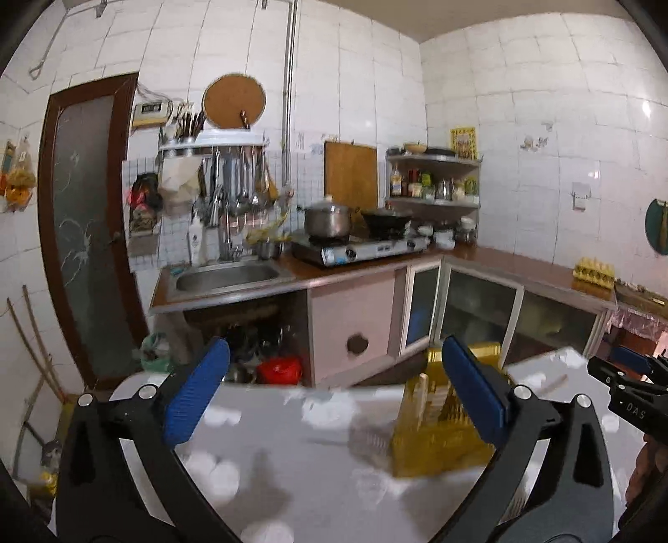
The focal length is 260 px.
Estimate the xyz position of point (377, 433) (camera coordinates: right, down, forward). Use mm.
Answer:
(65, 251, 325)

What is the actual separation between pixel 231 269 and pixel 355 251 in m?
0.59

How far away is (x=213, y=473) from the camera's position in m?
0.23

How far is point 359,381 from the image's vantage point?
1334 mm

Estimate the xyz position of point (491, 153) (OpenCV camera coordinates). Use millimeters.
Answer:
(1187, -845, 1547)

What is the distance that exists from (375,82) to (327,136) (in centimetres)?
69.5

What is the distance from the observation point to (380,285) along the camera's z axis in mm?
1323

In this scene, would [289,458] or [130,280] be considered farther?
[130,280]

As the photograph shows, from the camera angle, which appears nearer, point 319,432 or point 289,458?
point 289,458

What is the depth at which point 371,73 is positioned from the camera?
1.57m

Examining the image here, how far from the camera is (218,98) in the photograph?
1.09m

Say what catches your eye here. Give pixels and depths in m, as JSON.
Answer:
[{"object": "table", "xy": [291, 459], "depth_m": 0.278}]

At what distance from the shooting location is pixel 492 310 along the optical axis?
124.4 cm

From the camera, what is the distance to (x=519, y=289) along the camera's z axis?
1068 mm

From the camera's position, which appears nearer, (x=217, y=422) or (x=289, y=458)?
(x=289, y=458)

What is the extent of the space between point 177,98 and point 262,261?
3.429ft

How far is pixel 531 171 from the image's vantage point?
1.31m

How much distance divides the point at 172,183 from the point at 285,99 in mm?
841
